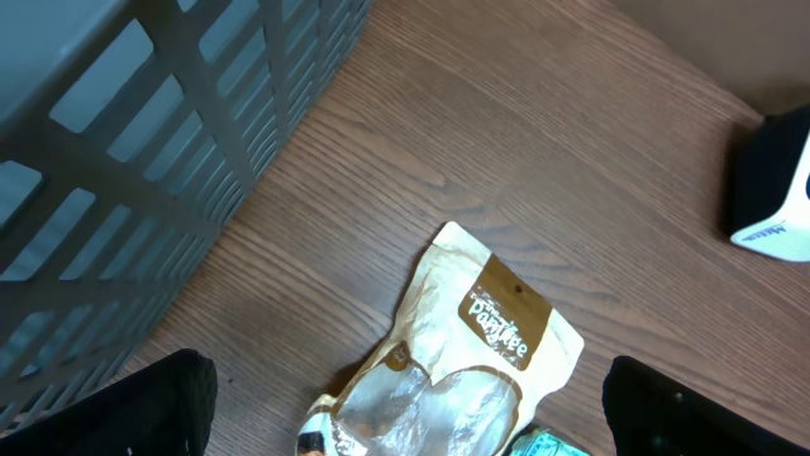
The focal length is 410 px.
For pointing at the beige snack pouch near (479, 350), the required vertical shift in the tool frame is down.
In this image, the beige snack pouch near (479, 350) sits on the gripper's right.
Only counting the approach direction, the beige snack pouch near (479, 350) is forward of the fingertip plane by 15.6 centimetres.
